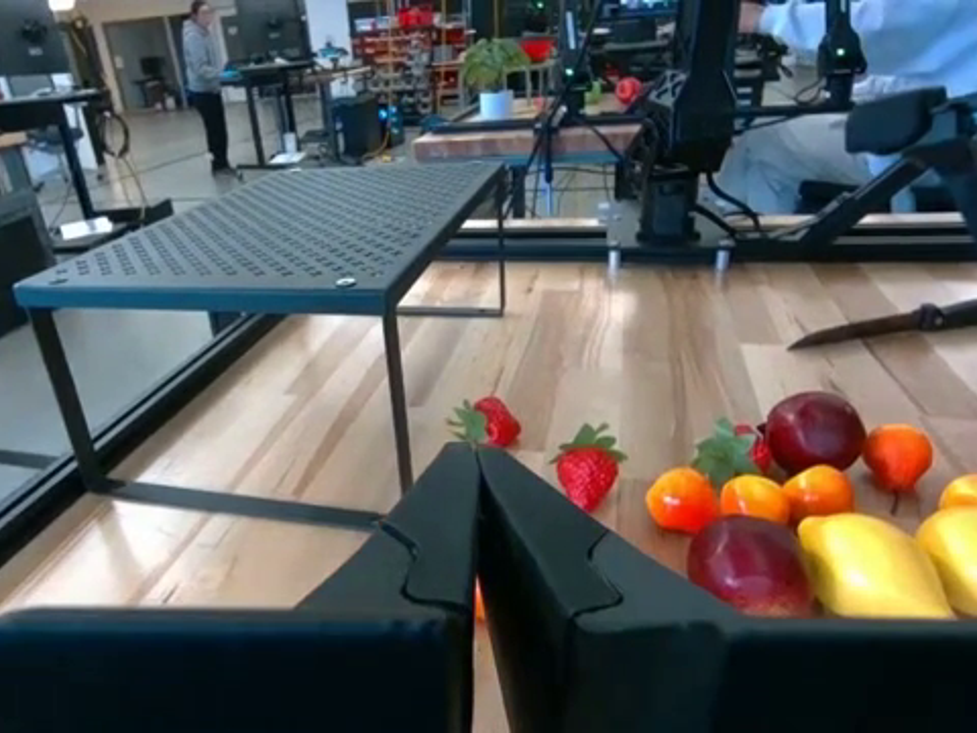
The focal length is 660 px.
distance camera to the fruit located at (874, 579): 26 centimetres
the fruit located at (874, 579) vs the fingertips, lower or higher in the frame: lower
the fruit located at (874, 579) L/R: right
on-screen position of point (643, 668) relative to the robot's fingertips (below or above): below
